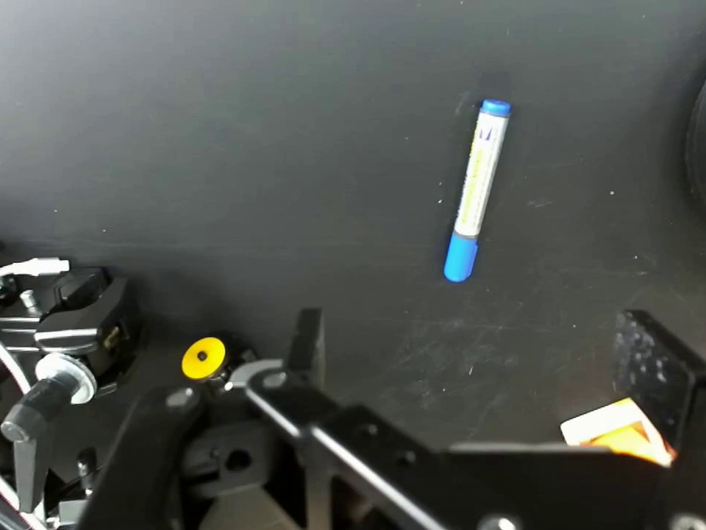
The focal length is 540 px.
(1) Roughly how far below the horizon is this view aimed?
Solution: Around 61°
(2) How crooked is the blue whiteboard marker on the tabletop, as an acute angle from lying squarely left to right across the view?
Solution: Around 84°
